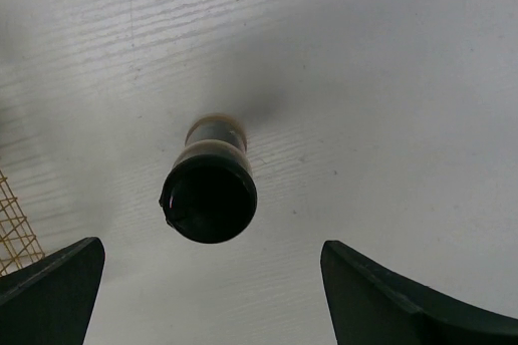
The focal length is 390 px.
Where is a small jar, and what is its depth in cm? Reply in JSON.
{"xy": [209, 197], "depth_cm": 16.5}
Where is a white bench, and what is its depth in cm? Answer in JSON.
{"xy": [392, 75], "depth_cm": 24.4}
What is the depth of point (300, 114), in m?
0.254
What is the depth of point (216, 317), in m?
0.317
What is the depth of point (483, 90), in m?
0.248
